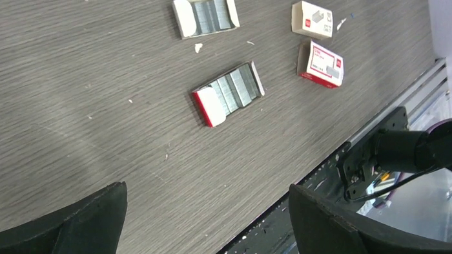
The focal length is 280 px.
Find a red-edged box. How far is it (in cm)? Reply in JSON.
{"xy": [319, 61], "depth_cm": 33.0}
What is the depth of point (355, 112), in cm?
41.0
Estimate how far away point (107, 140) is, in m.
0.221
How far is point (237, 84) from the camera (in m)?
0.272
